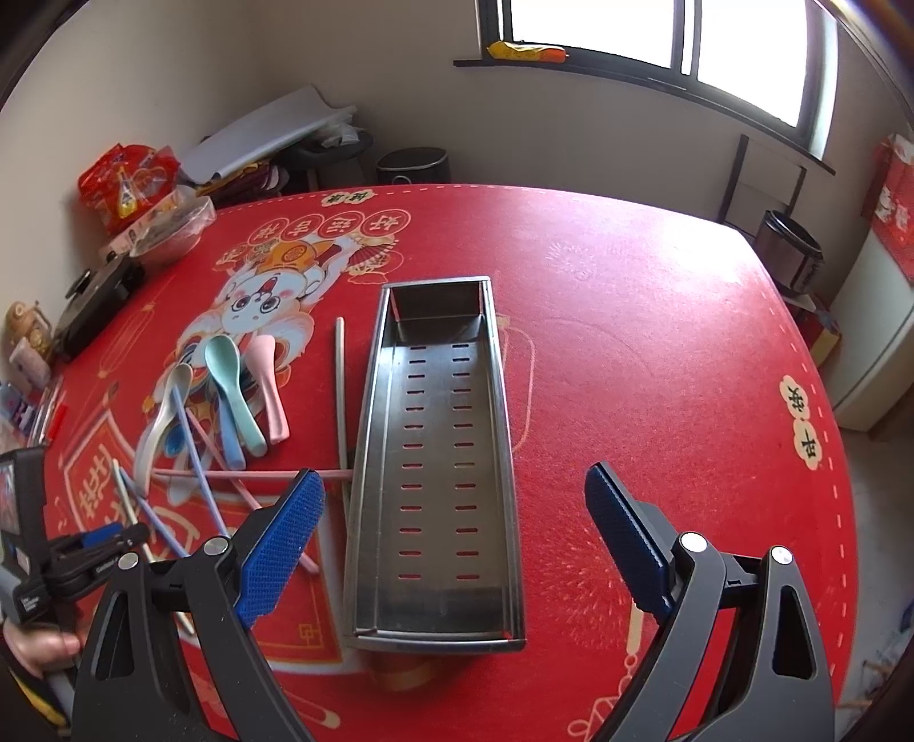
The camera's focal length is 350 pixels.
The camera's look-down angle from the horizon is 53 deg.
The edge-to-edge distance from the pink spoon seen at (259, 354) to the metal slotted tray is 7.3 cm.
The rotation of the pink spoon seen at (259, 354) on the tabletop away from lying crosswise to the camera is 65 deg.
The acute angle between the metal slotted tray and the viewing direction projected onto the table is 3 deg.
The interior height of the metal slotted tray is 4.0 cm.
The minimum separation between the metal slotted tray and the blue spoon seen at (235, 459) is 11.1 cm.
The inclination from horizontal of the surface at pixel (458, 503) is 1 deg.
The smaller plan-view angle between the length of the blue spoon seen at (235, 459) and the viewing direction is 22 deg.
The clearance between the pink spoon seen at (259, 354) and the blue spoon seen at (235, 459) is 2.7 cm.
